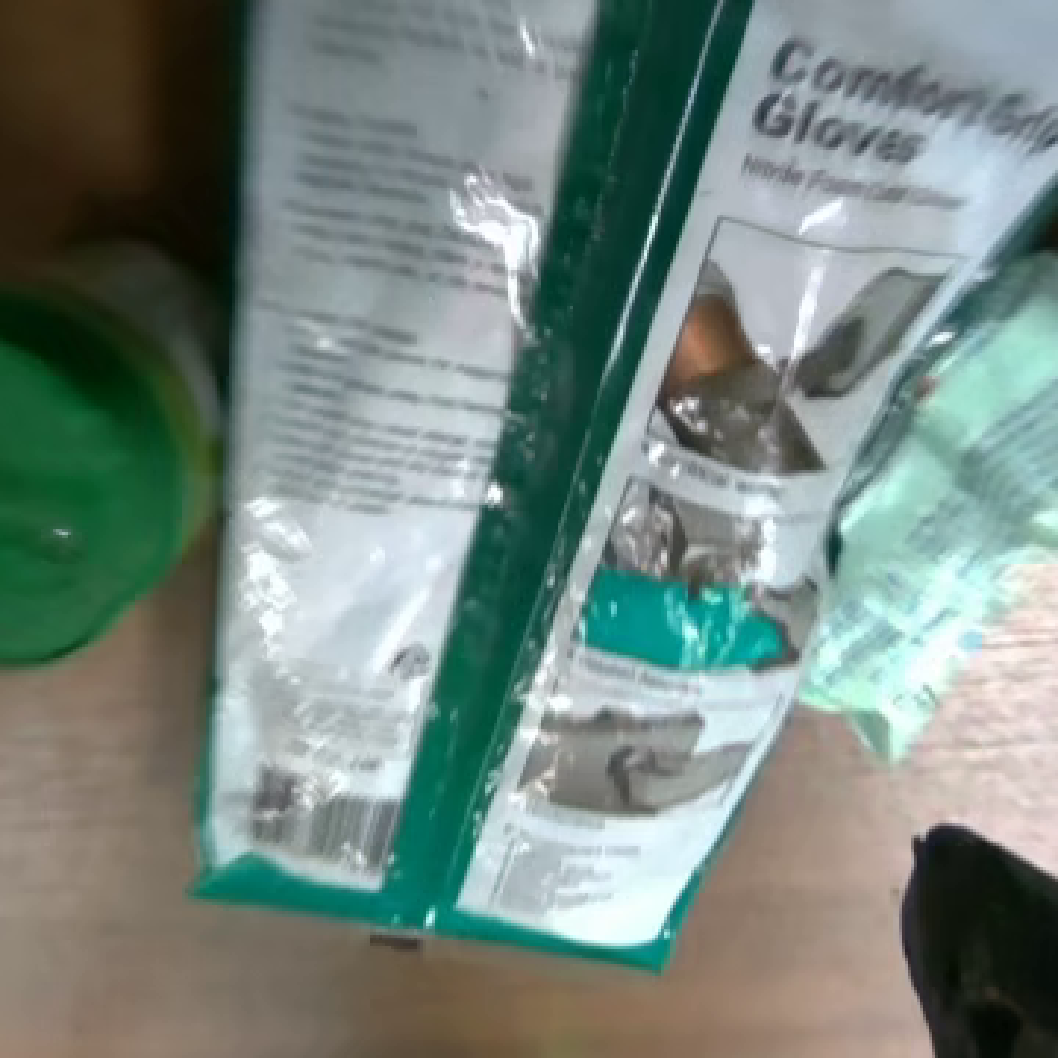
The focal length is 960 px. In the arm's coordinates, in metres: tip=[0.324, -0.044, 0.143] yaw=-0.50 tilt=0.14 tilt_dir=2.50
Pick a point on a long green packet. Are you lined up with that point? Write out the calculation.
Long green packet: at (551, 424)
Where the gripper would land: (483, 500)
Offset right in the image ≈ 0.012 m
Offset up in the image ≈ 0.017 m
Image right, in the arm's axes = (cos(yaw), sin(yaw)) = (cos(-0.50), sin(-0.50)) = (0.878, -0.479)
Image up, in the arm's axes = (-sin(yaw), cos(yaw)) = (0.479, 0.878)
Move = offset right × image right + offset up × image up = 0.012 × (0.878, -0.479) + 0.017 × (0.479, 0.878) = (0.019, 0.009) m
New position = tip + move = (0.324, -0.044) + (0.019, 0.009) = (0.343, -0.035) m
Distance to move = √(0.019² + 0.009²) = 0.021 m
Lined up (within 0.02 m)? 0.021 ≥ 0.02, so no
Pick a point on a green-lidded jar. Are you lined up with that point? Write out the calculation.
Green-lidded jar: at (10, 421)
Where the gripper would land: (483, 500)
Offset right in the image ≈ -0.077 m
Offset up in the image ≈ 0.022 m
Image right, in the arm's axes = (cos(yaw), sin(yaw)) = (cos(-0.50), sin(-0.50)) = (0.878, -0.479)
Image up, in the arm's axes = (-sin(yaw), cos(yaw)) = (0.479, 0.878)
Move = offset right × image right + offset up × image up = -0.077 × (0.878, -0.479) + 0.022 × (0.479, 0.878) = (-0.057, 0.056) m
New position = tip + move = (0.324, -0.044) + (-0.057, 0.056) = (0.267, 0.012) m
Distance to move = √((-0.057)² + 0.056²) = 0.080 m
Lined up (within 0.02 m)? 0.080 ≥ 0.02, so no
